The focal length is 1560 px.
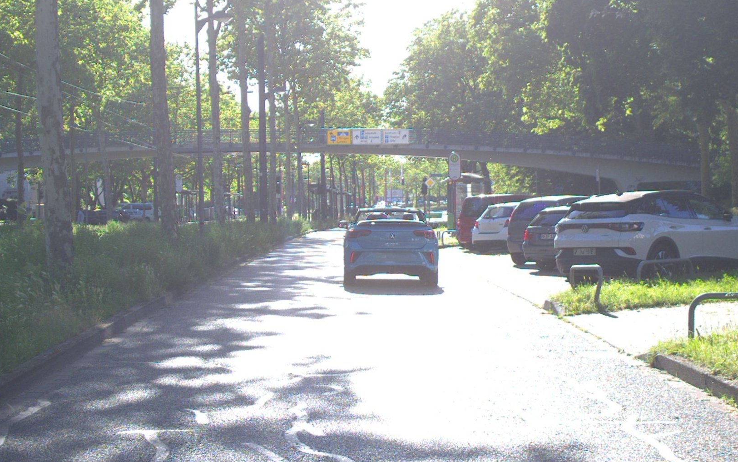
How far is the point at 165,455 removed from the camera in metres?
9.41

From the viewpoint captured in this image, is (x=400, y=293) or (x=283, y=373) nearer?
(x=283, y=373)

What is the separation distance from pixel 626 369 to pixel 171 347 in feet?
15.6

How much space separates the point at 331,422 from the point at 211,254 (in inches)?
712

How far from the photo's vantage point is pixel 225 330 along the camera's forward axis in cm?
1834

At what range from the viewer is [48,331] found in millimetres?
15248

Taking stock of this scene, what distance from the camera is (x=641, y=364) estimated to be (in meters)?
15.1

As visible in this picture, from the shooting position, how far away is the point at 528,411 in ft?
37.7

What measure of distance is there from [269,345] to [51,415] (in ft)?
18.3

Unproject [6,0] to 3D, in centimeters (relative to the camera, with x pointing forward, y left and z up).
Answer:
(5492, 1286, 809)

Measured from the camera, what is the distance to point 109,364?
14675 mm

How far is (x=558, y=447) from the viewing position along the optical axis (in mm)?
9809

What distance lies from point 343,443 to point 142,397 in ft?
8.99

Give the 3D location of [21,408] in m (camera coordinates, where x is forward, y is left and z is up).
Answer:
(11.53, 2.58, -1.31)

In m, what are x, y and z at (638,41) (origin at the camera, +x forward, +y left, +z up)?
(48.58, -8.41, 5.85)

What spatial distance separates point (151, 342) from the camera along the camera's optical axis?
55.1 feet

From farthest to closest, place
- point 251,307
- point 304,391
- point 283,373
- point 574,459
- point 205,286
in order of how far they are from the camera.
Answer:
point 205,286 > point 251,307 > point 283,373 > point 304,391 > point 574,459

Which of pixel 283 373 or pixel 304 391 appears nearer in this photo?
pixel 304 391

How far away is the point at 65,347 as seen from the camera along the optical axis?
14.4m

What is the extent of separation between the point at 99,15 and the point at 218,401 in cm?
5770

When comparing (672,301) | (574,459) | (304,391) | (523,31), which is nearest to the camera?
(574,459)

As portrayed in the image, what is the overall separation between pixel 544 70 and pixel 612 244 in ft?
126
